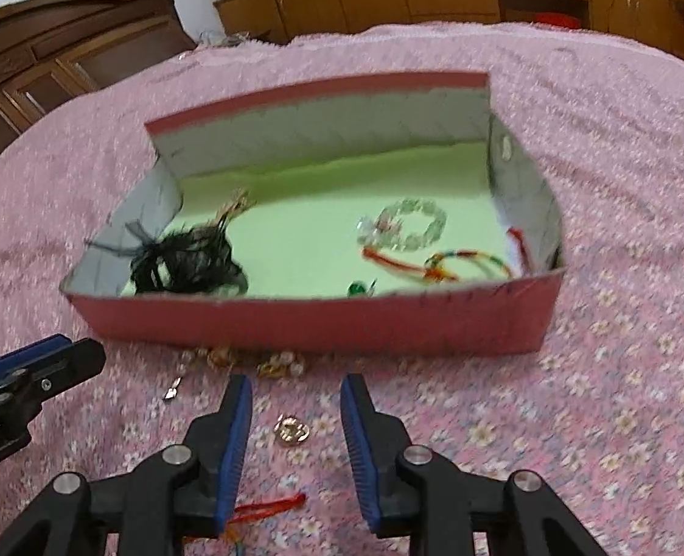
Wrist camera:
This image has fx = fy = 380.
> Need the closer of the spot at pixel (477, 517) and the spot at pixel (515, 312) to the camera.
The spot at pixel (477, 517).
> Need the closer of the spot at pixel (431, 305) and the spot at pixel (603, 301) to the camera.
The spot at pixel (431, 305).
> Need the closer of the spot at pixel (404, 107) and the spot at pixel (182, 432) to the camera.
The spot at pixel (182, 432).
> I'd like the distance from the camera to the spot at pixel (34, 452). Give it in millimetres.
156 millimeters.
> Can you estimate how far the spot at pixel (404, 107) is from the spot at pixel (431, 305) (millimetres)?
161 millimeters.
